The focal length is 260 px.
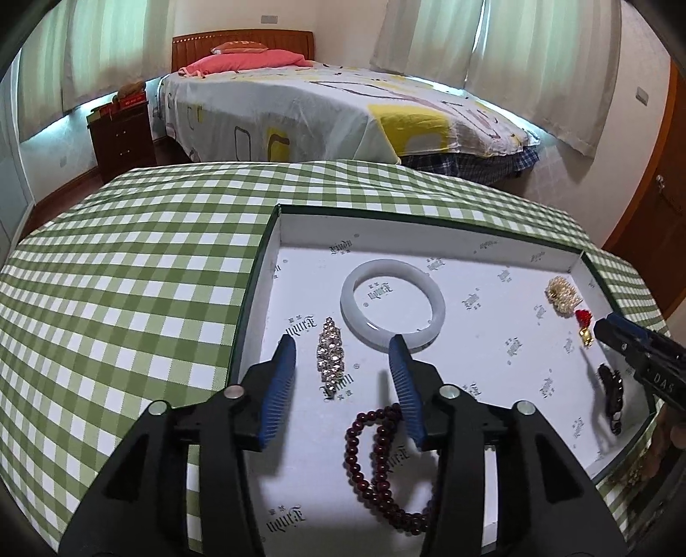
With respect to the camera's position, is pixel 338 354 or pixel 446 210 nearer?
pixel 338 354

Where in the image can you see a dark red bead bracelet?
(377, 463)

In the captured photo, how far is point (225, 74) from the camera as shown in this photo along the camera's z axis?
973mm

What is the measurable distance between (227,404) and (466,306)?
168 millimetres

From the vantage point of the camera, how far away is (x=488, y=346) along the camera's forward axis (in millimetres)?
157

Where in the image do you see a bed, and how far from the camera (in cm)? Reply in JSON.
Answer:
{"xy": [322, 111], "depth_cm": 37.9}

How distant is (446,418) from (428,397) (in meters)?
0.010

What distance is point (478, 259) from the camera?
21.6 centimetres

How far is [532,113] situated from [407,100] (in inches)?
45.51

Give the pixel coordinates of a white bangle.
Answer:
[392, 306]

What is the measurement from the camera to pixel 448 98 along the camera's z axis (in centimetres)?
91.2

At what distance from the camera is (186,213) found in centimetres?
21.7

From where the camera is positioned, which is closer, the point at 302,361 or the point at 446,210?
the point at 302,361

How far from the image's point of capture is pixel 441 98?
2.663 ft

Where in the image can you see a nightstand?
[122,133]

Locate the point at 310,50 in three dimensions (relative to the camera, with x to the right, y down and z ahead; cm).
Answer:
(-32.7, -223.0, 188.0)

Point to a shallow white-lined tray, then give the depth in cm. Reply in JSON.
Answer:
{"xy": [274, 240], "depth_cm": 17.3}

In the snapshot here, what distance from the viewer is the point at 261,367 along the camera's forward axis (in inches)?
3.65

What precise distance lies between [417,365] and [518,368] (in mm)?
112

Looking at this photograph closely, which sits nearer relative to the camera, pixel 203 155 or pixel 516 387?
pixel 516 387

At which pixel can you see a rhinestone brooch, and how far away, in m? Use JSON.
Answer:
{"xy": [329, 348], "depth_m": 0.145}

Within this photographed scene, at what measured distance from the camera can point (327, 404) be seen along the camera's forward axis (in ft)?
0.404

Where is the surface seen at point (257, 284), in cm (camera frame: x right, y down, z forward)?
(-4.6, 0.4, 13.8)
